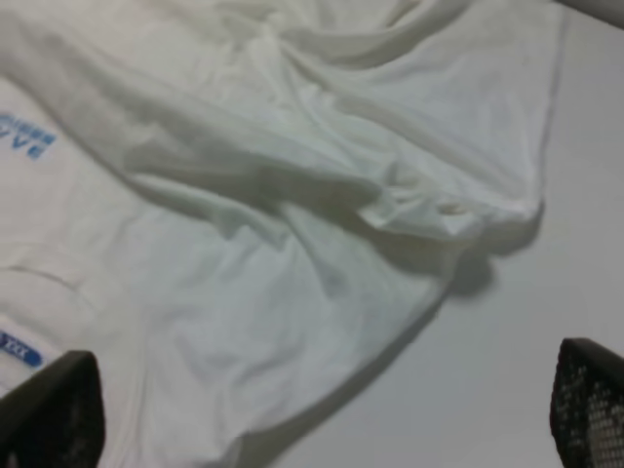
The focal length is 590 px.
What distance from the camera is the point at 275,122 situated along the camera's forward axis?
0.427 meters

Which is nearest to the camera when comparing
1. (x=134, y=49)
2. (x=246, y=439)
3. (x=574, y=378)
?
(x=574, y=378)

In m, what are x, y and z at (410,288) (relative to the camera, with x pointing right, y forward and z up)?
(0.064, 0.370, -0.032)

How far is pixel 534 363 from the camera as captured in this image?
0.360 meters

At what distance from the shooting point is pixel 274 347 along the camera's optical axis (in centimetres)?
34.4

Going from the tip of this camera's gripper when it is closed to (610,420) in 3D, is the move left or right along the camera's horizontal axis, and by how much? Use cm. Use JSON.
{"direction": "right", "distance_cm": 4.7}

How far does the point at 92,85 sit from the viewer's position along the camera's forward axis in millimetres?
411

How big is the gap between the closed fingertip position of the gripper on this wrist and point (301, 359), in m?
0.227

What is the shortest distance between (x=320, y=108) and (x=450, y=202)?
0.412 ft

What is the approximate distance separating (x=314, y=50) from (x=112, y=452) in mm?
330

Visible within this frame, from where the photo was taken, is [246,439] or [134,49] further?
[134,49]

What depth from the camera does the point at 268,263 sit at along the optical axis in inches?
14.68

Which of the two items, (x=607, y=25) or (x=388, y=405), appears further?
(x=607, y=25)

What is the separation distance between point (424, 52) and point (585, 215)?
185mm

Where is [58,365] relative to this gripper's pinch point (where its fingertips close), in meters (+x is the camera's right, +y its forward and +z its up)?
(-0.049, -0.014, 0.008)

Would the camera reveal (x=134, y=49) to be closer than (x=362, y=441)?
No

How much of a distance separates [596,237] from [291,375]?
0.236 m

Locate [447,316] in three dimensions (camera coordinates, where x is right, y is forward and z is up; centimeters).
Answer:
(8.6, 36.9, -4.9)

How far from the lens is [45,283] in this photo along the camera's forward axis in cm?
35.9

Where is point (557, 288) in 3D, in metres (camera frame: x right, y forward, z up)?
(0.162, 0.388, -0.033)

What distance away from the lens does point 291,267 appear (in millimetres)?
373

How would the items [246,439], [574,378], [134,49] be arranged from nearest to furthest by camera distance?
[574,378] → [246,439] → [134,49]

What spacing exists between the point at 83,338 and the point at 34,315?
0.033 metres

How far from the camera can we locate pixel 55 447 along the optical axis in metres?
0.094

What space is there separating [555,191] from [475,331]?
134 mm

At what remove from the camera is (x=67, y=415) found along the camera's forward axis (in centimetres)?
9.8

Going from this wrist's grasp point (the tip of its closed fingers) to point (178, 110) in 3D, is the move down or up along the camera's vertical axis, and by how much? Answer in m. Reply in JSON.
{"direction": "up", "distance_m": 0.114}
